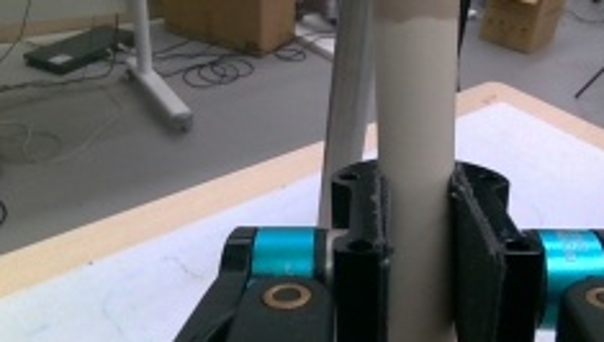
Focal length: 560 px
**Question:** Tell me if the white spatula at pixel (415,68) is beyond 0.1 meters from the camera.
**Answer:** no

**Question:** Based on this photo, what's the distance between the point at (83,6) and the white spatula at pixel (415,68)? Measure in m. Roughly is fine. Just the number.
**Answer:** 2.1

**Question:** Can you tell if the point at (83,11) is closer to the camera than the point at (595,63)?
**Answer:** yes

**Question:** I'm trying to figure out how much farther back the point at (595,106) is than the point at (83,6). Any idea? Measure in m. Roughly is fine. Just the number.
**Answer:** 0.5

